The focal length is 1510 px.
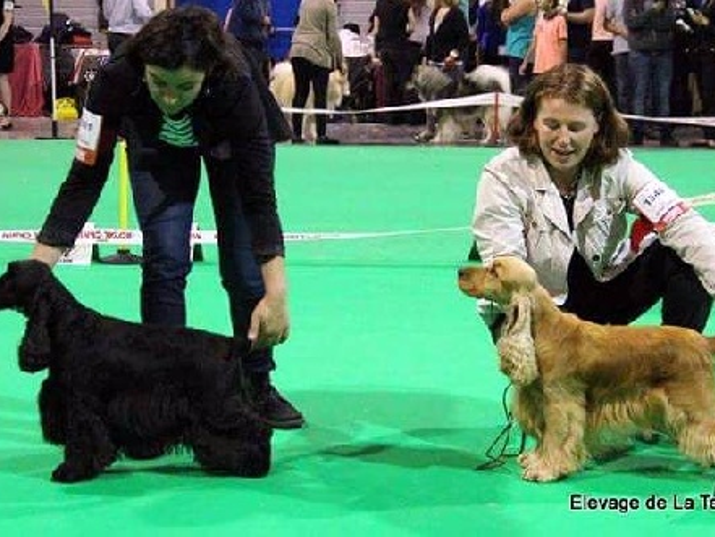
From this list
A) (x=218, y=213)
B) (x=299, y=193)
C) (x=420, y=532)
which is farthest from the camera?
(x=299, y=193)

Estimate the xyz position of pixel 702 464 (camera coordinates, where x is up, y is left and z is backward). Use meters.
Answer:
(-0.44, -0.77, -3.39)

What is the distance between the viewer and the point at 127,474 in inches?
132

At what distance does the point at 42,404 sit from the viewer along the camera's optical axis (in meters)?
3.32

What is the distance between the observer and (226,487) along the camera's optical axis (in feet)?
10.7

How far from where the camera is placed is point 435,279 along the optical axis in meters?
6.15

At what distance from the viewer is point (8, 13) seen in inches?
538

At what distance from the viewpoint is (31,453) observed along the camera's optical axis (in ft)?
11.6

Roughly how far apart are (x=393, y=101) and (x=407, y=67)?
0.52 meters

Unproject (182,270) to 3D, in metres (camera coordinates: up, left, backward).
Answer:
(0.00, 0.42, -3.61)

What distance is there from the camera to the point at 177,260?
3.58 m

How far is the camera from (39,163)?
10899 mm

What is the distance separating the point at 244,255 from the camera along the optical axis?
146 inches

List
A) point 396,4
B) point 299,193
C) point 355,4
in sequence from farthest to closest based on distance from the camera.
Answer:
point 355,4 → point 396,4 → point 299,193

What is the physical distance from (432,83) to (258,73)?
10.1m

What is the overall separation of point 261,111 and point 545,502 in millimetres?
1091

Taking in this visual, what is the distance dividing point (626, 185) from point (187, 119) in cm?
105

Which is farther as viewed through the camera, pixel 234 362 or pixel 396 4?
pixel 396 4

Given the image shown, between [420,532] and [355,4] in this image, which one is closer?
[420,532]

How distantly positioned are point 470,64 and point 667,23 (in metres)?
2.76

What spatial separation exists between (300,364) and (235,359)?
1.28 m

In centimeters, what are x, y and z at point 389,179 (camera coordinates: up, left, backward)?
(61, -22, -1030)

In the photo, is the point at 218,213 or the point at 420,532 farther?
the point at 218,213
